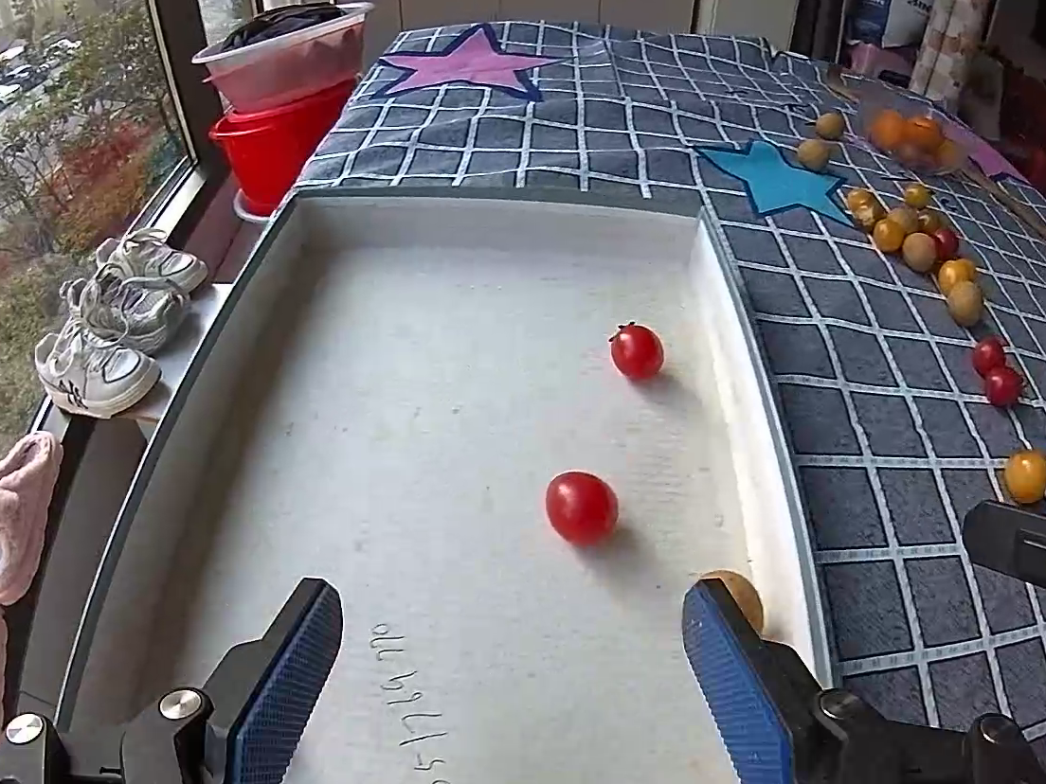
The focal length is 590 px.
Weighing the red bucket at (x=270, y=142) against the white tray at (x=381, y=403) for camera distance, the nearer is the white tray.
The z-distance from the camera to the red cherry tomato at (x=581, y=502) is 18 centimetres.
A gripper closing on the red cherry tomato at (x=581, y=502) needs an opening of about 2 centimetres.
